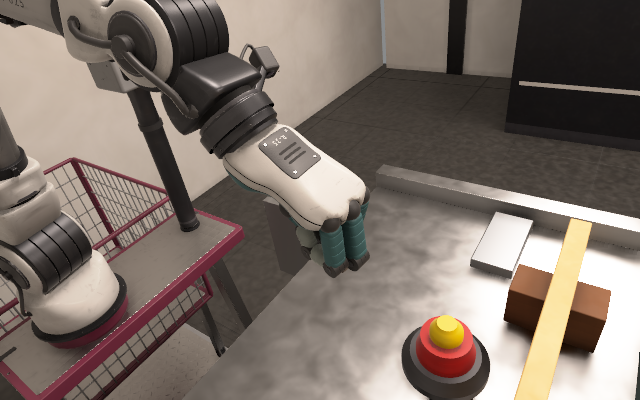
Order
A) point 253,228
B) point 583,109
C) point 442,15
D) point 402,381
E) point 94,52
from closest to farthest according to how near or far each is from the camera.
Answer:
point 94,52, point 402,381, point 253,228, point 583,109, point 442,15

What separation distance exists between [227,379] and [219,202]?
2.162 m

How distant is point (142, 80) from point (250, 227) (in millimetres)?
2165

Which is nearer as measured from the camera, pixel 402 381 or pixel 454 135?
pixel 402 381

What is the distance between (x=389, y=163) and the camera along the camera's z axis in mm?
2833

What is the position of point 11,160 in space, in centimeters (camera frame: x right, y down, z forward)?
(-45.0, -5.8, 61.4)

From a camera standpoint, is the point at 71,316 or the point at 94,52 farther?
the point at 71,316

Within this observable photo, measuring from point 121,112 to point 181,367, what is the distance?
1.377 metres

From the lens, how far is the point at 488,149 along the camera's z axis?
2817 mm

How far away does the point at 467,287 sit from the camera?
2.315ft

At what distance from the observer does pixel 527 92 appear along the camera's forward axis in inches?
108.14

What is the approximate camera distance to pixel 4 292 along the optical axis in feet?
6.425

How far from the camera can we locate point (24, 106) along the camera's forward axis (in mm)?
1848

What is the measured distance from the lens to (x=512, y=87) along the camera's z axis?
278.3cm

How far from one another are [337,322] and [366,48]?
3.861 metres

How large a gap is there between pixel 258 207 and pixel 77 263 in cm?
185.5

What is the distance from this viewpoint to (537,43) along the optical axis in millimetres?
2563

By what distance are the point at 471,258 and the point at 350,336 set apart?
0.254 m

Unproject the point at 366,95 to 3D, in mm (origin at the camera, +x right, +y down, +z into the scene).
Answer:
(426, -958, 3859)

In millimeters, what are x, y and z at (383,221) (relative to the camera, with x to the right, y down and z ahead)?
(132, 45, 877)

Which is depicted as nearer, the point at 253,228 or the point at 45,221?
the point at 45,221

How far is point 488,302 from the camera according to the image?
675 mm

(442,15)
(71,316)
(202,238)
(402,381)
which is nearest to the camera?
(402,381)
